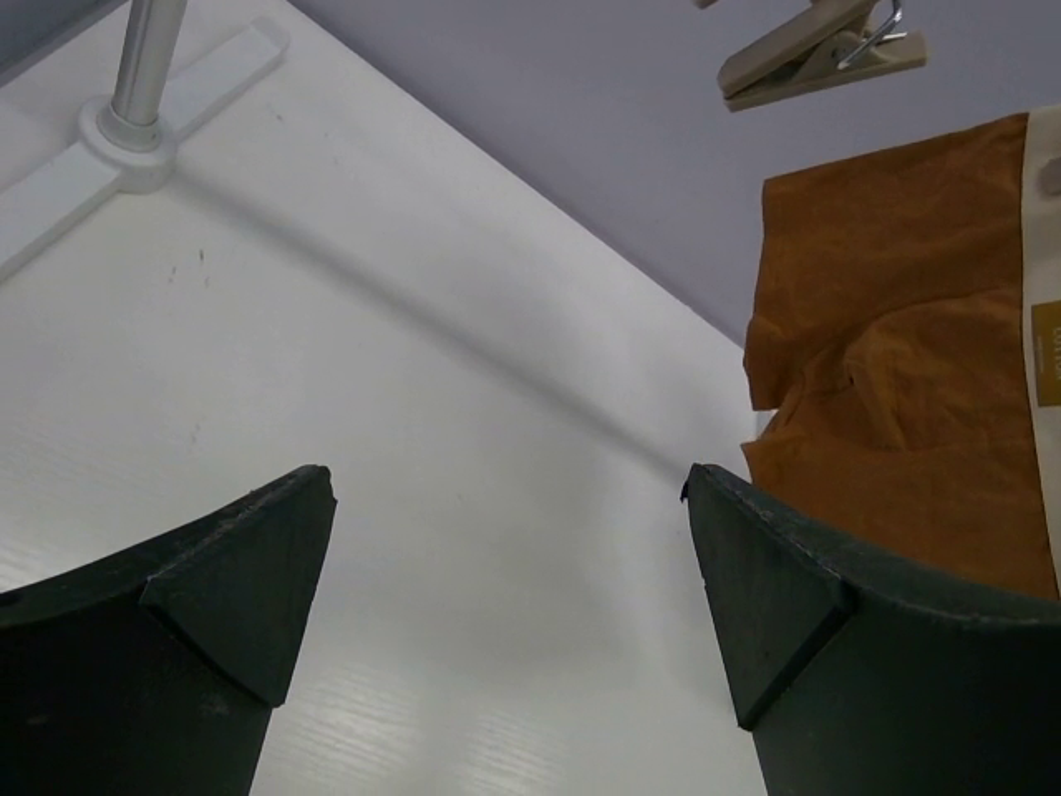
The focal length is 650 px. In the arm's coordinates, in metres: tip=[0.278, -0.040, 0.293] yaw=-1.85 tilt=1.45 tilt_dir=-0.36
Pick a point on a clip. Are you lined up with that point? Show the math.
Clip: at (826, 48)
Going straight down, the gripper lands at: (236, 656)
Gap right in the image: about 0.059 m
Gap up in the image: about 0.123 m
Image right, in the arm's axes = (cos(yaw), sin(yaw)) = (cos(-1.85), sin(-1.85)) = (-0.276, -0.961)
Image up, in the arm's axes = (-sin(yaw), cos(yaw)) = (0.961, -0.276)
Move = gap right * image right + gap up * image up = 0.059 * (-0.276, -0.961) + 0.123 * (0.961, -0.276) = (0.102, -0.091) m
Goal = tip + move = (0.278, -0.040) + (0.102, -0.091) = (0.380, -0.131) m
Length of the move = sqrt(0.102^2 + (-0.091)^2) = 0.137 m
Lined up (within 0.02 m)? 0.137 >= 0.02, so no
